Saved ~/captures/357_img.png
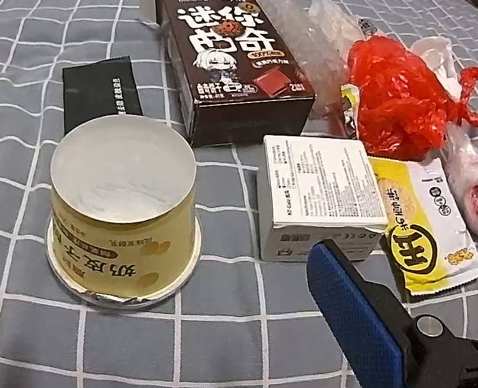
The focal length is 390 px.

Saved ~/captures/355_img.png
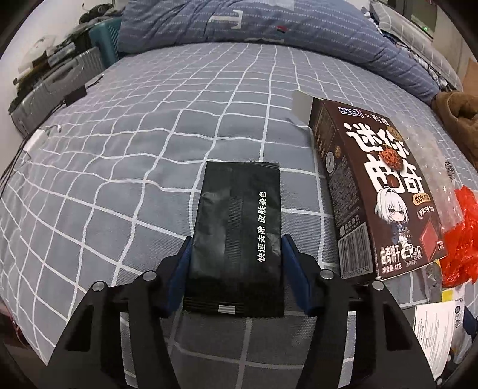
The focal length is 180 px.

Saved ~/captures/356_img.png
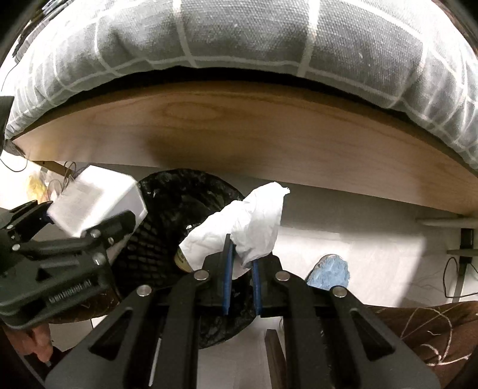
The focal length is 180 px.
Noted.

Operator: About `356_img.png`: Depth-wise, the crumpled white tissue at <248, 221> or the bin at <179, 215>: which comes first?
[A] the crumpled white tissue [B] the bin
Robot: A
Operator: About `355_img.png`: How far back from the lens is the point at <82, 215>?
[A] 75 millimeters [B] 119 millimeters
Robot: B
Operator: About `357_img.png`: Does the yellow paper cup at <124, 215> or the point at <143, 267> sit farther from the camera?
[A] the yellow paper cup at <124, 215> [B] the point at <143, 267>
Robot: B
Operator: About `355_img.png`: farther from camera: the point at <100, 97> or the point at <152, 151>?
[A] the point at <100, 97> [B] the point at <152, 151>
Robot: A
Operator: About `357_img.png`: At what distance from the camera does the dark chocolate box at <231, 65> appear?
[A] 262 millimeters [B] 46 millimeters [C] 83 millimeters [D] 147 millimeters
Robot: A
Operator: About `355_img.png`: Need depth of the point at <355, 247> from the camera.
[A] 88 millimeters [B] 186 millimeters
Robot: A
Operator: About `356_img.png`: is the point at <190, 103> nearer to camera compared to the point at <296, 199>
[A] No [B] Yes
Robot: B
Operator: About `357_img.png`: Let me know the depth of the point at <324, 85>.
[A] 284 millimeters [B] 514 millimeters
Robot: A
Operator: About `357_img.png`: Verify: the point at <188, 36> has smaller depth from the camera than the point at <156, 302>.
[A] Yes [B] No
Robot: B
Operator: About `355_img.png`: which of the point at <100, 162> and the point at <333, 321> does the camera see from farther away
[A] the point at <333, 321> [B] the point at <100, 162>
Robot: B
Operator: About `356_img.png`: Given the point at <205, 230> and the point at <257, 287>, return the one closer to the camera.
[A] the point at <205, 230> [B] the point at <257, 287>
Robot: B
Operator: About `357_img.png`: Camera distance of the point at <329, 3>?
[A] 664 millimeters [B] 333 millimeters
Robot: B
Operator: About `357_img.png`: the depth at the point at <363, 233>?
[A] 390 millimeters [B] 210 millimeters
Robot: B
